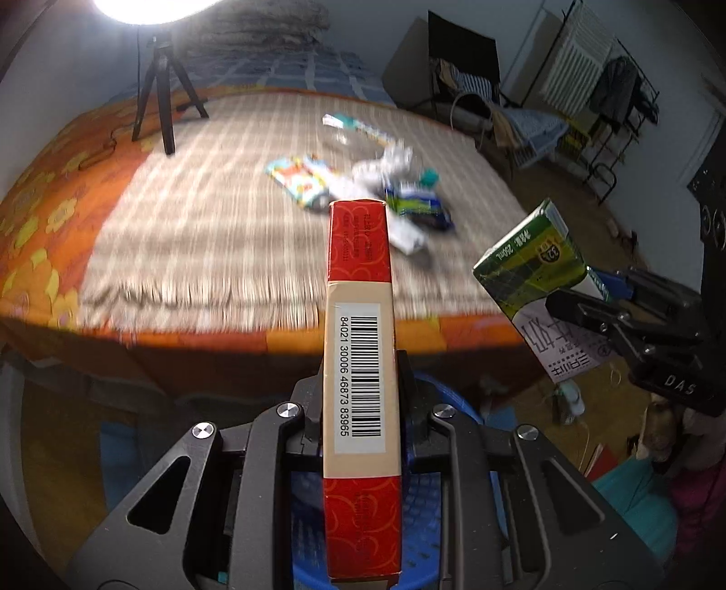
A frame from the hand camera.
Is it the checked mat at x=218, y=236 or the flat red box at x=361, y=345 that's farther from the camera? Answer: The checked mat
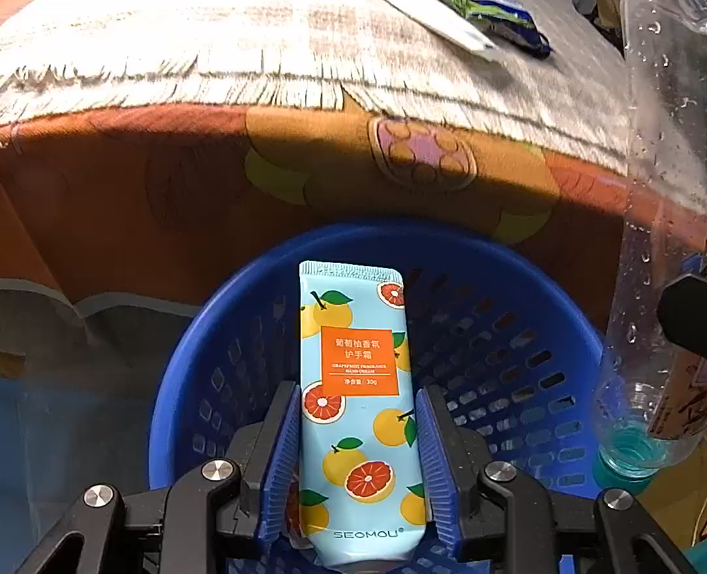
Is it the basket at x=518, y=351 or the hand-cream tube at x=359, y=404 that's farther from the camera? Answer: The basket
